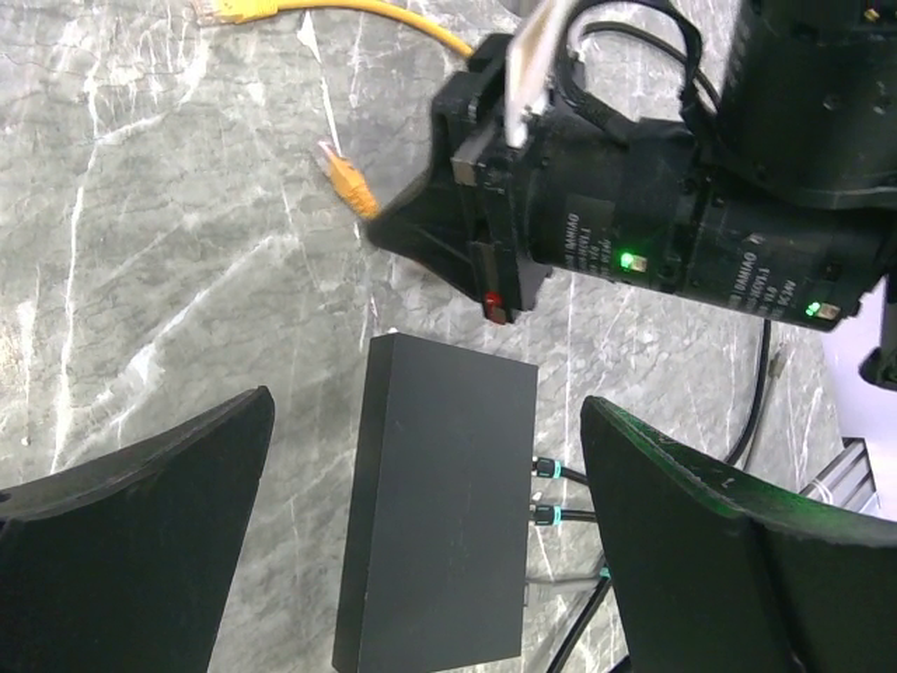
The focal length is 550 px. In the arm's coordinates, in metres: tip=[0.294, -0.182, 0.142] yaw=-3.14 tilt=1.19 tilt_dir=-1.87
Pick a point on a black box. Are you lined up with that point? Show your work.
Black box: pixel (435, 564)
Going straight down, the gripper lands at: (264, 423)
Gap right in the image ≈ 0.080 m
Gap up in the image ≈ -0.064 m
Image right, in the arm's axes = (cos(yaw), sin(yaw)) = (cos(-3.14), sin(-3.14)) = (-1.000, -0.002)
Image up, in the arm's axes = (-sin(yaw), cos(yaw)) = (0.002, -1.000)
Move = gap right · image right + gap up · image up = 0.080 · (-1.000, -0.002) + (-0.064) · (0.002, -1.000) = (-0.080, 0.064) m
Target = tip + move = (0.294, -0.182) + (-0.080, 0.064) = (0.214, -0.118) m
Length of the move = √((-0.080)² + 0.064²) = 0.102 m
Lined up (within 0.02 m)? 0.102 ≥ 0.02, so no
